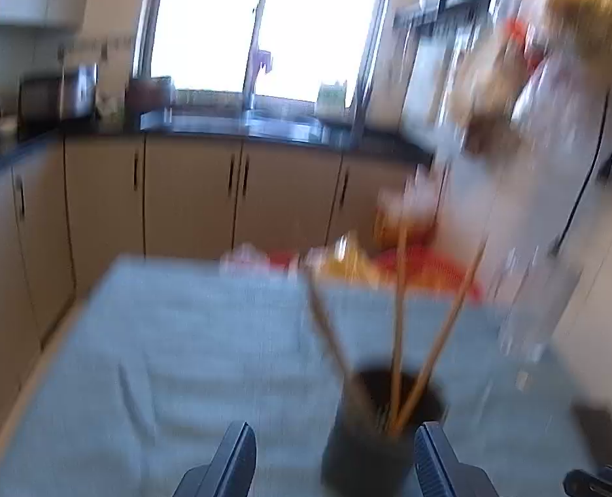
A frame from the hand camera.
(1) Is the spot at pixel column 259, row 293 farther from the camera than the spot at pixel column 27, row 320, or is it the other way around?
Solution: The spot at pixel column 27, row 320
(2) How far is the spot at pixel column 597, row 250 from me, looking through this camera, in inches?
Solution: Approximately 24.1 inches
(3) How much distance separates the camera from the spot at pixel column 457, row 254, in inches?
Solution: Approximately 46.8 inches
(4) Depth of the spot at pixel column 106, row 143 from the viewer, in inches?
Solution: Approximately 53.8 inches
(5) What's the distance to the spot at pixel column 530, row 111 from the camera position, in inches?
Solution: Approximately 26.3 inches
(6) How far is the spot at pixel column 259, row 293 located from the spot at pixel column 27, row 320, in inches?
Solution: Approximately 44.8 inches
